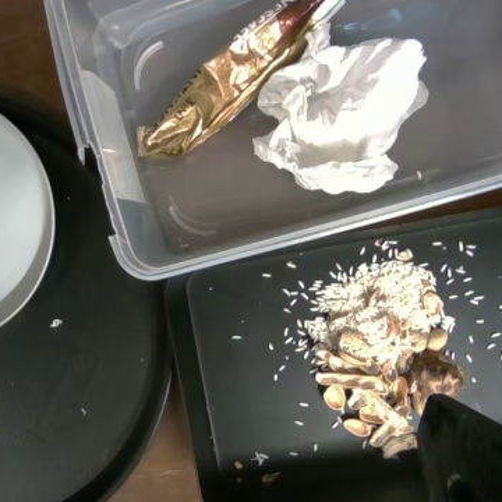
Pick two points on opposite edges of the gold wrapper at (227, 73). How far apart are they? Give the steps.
Actual size ≈ 3.9 cm
Endpoints: (213, 58), (252, 99)
Size in pixels = sqrt((252 - 213)^2 + (99 - 58)^2) = 57 px
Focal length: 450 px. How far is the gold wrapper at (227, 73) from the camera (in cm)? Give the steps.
Depth = focal length * actual size / size in pixels = 450 * 3.9 / 57 = 30.8 cm
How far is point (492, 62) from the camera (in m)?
0.32
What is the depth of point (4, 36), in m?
0.35
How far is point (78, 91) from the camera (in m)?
0.24
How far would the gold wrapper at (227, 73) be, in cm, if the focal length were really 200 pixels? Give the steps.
Depth = focal length * actual size / size in pixels = 200 * 3.9 / 57 = 13.7 cm
